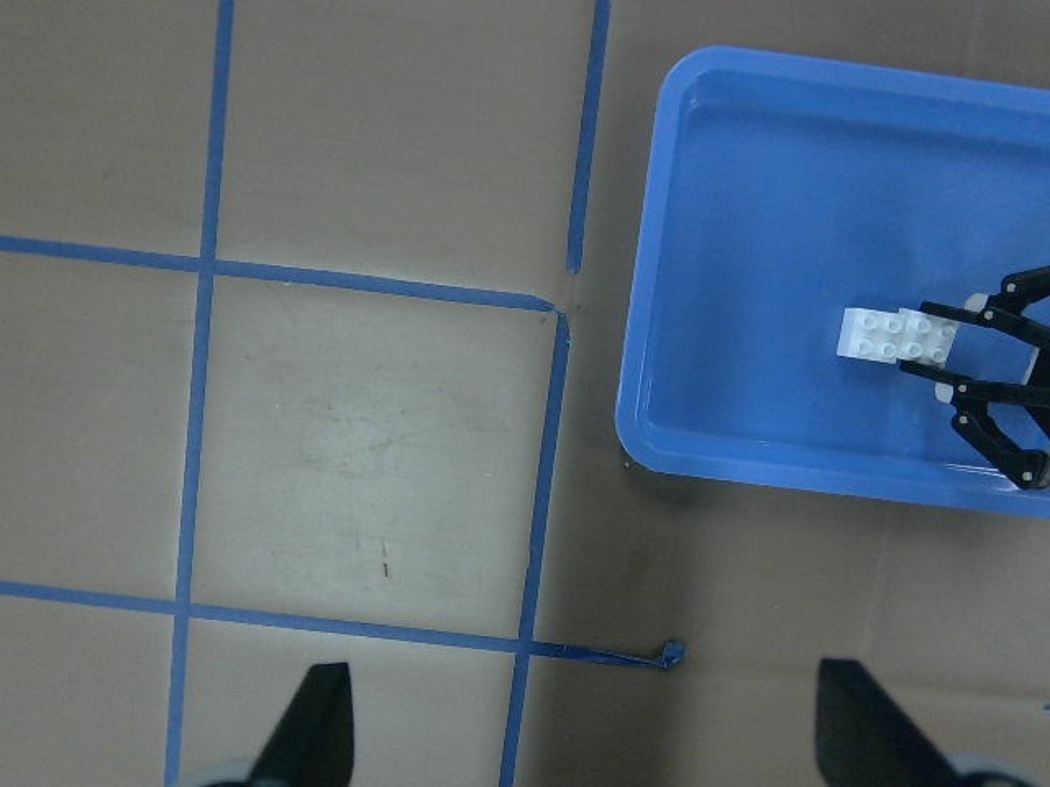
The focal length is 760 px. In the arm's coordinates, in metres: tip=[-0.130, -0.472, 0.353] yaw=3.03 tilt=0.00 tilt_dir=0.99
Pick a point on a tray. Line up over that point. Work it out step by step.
Tray: at (788, 195)
Spot straight below the gripper: (548, 424)
Offset right in the picture ≈ 0.158 m
Offset up in the picture ≈ 0.151 m
Picture right, in the arm's axes = (cos(yaw), sin(yaw)) = (cos(3.03), sin(3.03)) = (-0.994, 0.111)
Picture up, in the arm's axes = (-sin(yaw), cos(yaw)) = (-0.111, -0.994)
Move = offset right * picture right + offset up * picture up = 0.158 * (-0.994, 0.111) + 0.151 * (-0.111, -0.994) = (-0.174, -0.133) m
Target = tip + move = (-0.130, -0.472) + (-0.174, -0.133) = (-0.304, -0.605) m
Distance to move = sqrt((-0.174)^2 + (-0.133)^2) = 0.219 m
Lined up before the move (within 0.02 m)? 0.219 >= 0.02, so no
